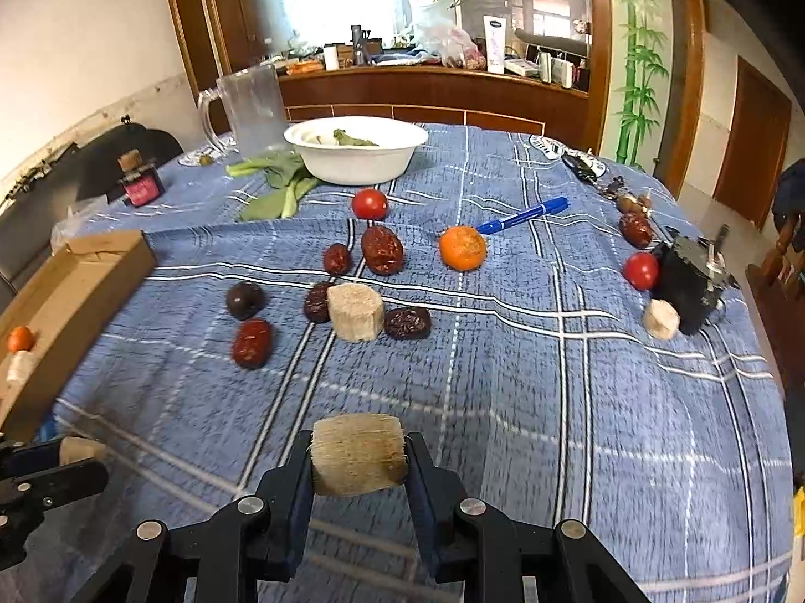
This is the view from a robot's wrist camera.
Query: A speaker who always confuses left and right asks for 'the left one' of the glossy red date and the orange tangerine near (463, 247) in this picture. Which do they actually want, the orange tangerine near (463, 247) or the glossy red date?
(A) the orange tangerine
(B) the glossy red date
Result: A
Query: Taking image rows numbered from the bottom, is the row of the glossy red date minus the row of the orange tangerine near (463, 247) negative or positive?
(A) negative
(B) positive
Result: A
